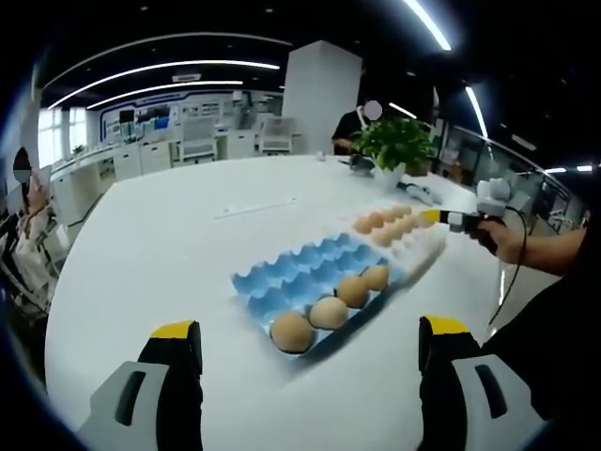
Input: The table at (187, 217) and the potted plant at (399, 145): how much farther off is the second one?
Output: approximately 0.255 m
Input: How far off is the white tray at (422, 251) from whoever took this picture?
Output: approximately 0.367 m
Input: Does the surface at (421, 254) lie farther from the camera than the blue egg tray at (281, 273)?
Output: yes
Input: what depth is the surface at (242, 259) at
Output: approximately 0.334 m
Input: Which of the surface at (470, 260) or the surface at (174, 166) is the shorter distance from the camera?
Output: the surface at (470, 260)
